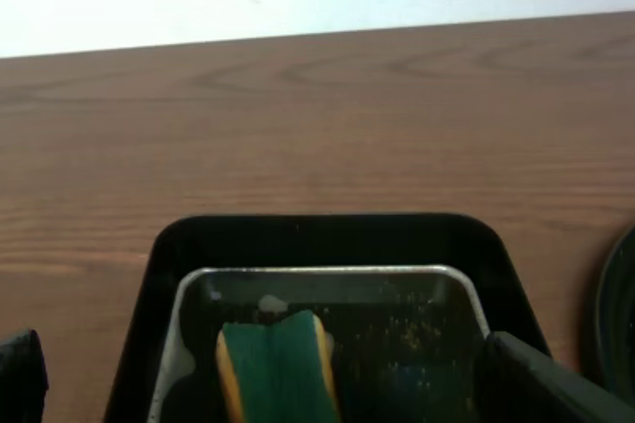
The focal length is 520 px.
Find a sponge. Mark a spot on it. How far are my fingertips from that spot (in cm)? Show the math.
Where the fingertips would meet: at (254, 359), depth ≈ 9.5 cm
Sponge: at (275, 373), depth ≈ 22.9 cm
Forward = object depth − fingertip depth = 22.9 − 9.5 = 13.4 cm
Right of the fingertips ≈ 0.8 cm
Down from the fingertips ≈ 5.4 cm
Straight-line distance = √(forward² + right² + down²) = √(13.4² + 0.8² + 5.4²) = 14.5 cm
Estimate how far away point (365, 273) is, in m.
0.30
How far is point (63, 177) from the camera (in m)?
0.41
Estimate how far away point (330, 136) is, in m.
0.43
